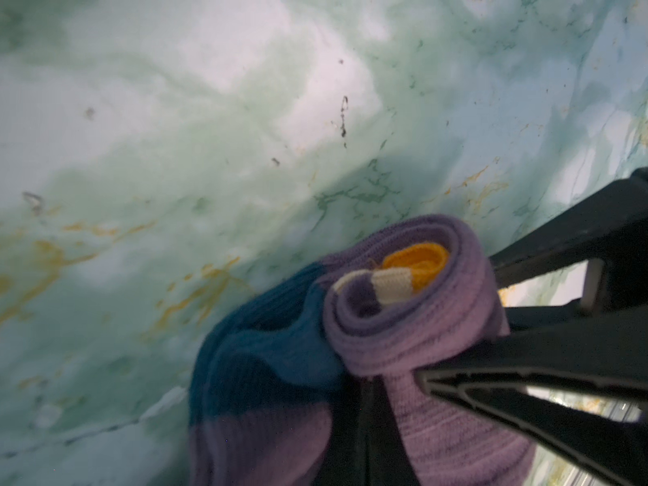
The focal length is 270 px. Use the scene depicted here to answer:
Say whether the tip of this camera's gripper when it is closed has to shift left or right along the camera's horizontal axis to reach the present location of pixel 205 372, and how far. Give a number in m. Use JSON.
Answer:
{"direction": "left", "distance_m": 0.045}

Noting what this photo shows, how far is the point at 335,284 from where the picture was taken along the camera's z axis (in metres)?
0.082

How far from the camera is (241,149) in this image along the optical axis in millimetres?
77

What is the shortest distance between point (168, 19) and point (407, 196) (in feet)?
0.271

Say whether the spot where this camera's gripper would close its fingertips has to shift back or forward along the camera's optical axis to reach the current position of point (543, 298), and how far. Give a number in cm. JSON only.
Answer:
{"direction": "forward", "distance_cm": 4.9}

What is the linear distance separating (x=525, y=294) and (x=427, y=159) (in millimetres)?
98

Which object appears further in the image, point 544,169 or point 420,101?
point 544,169

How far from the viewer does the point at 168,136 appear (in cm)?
7.1

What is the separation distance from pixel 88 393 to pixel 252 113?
0.245 ft

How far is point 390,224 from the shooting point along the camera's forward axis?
9.8cm

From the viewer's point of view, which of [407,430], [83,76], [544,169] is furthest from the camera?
[544,169]

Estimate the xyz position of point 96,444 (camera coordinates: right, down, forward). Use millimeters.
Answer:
(-53, 44, 77)

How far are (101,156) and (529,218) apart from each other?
16.9cm

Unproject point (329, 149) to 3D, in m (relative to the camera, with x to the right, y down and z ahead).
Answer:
(0.002, -0.028, 0.086)

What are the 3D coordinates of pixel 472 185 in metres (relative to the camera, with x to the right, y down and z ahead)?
(0.066, -0.024, 0.111)

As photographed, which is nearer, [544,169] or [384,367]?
[384,367]

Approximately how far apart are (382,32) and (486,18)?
0.181ft

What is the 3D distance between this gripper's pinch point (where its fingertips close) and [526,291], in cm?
10.8

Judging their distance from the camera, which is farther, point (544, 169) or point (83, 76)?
point (544, 169)

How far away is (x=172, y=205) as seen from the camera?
7.4cm

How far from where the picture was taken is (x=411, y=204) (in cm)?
10.0

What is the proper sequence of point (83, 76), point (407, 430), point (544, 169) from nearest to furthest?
1. point (83, 76)
2. point (407, 430)
3. point (544, 169)

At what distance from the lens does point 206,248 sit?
7.8 cm

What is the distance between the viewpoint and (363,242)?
94 millimetres

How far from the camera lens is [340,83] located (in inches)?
3.29

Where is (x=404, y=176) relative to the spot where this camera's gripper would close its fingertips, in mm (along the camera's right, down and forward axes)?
(17, -68, 1)

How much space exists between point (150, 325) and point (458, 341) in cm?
7.8
